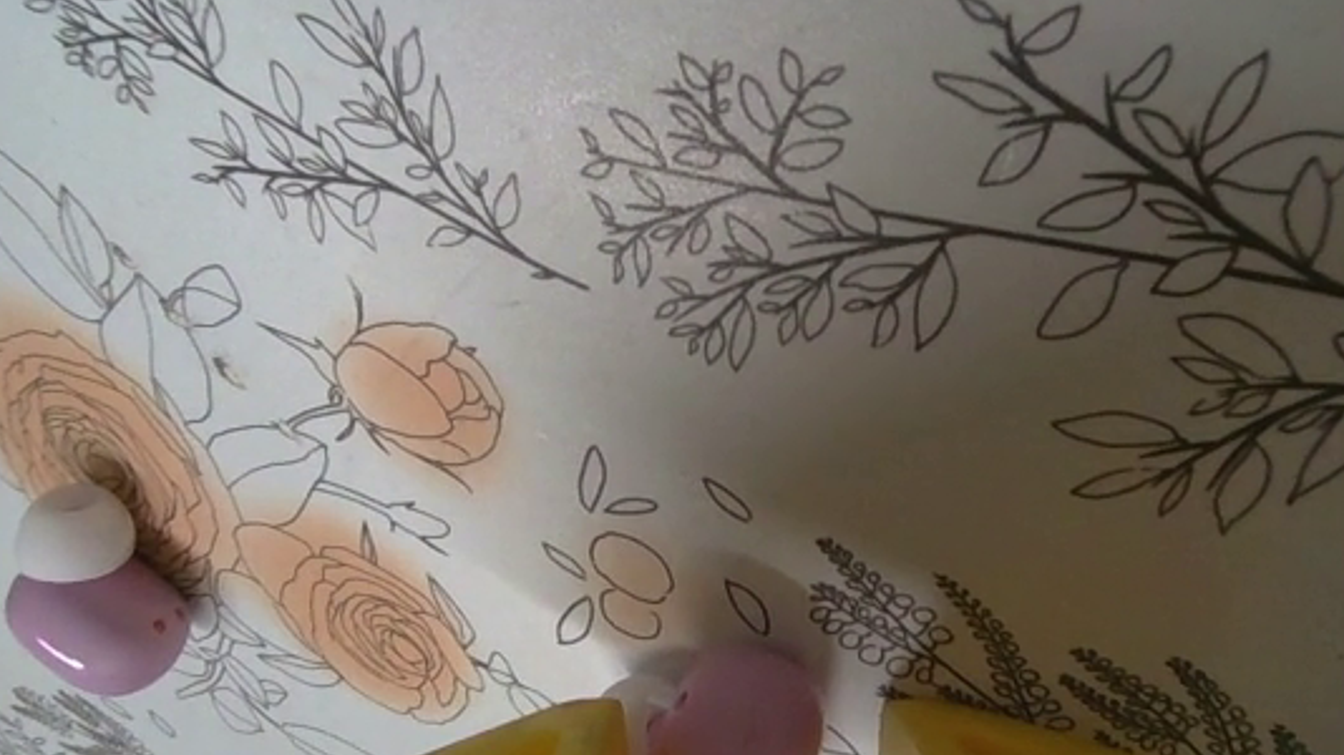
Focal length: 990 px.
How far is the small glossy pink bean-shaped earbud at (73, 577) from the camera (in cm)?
12.2
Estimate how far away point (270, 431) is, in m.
0.10
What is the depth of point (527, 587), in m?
0.10
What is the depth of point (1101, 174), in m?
0.06
